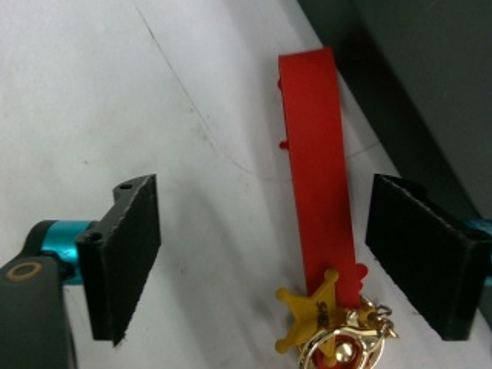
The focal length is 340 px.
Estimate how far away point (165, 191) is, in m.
0.112
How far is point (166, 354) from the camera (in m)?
0.110
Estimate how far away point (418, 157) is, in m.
0.095
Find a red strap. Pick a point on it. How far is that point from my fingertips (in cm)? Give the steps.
Where the fingertips would meet: pixel (255, 203), depth ≈ 11.2 cm
Red strap: pixel (306, 68), depth ≈ 10.2 cm
Ahead = object depth - fingertip depth = 10.2 - 11.2 = -1.0 cm
Right of the fingertips ≈ 1.5 cm
Down from the fingertips ≈ -4.2 cm
Straight-line distance = sqrt(ahead^2 + right^2 + down^2) = sqrt((-1.0)^2 + 1.5^2 + (-4.2)^2) = 4.6 cm
